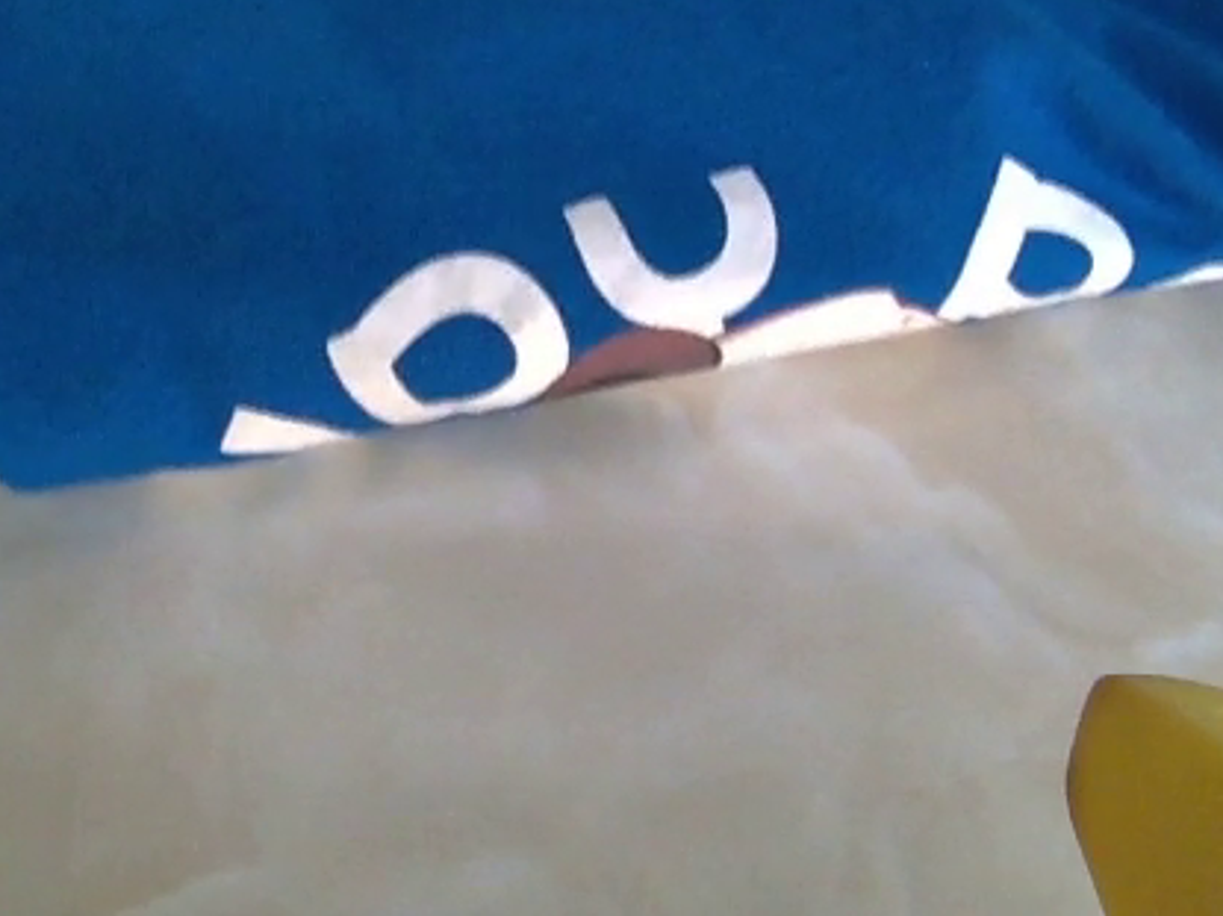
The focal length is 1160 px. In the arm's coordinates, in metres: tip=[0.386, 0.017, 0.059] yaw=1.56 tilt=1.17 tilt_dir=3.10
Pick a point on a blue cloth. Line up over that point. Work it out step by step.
Blue cloth: pixel (390, 10)
Spot straight below the gripper: (465, 885)
Gap right in the picture ≈ -0.015 m
Gap up in the picture ≈ 0.105 m
Picture right, in the arm's axes = (cos(yaw), sin(yaw)) = (cos(1.56), sin(1.56)) = (0.011, 1.000)
Picture up, in the arm's axes = (-sin(yaw), cos(yaw)) = (-1.000, 0.011)
Move = gap right * picture right + gap up * picture up = -0.015 * (0.011, 1.000) + 0.105 * (-1.000, 0.011) = (-0.105, -0.014) m
Goal = tip + move = (0.386, 0.017) + (-0.105, -0.014) = (0.281, 0.003) m
Length of the move = sqrt((-0.105)^2 + (-0.014)^2) = 0.106 m
Already lined up (within 0.02 m)? 0.106 >= 0.02, so no
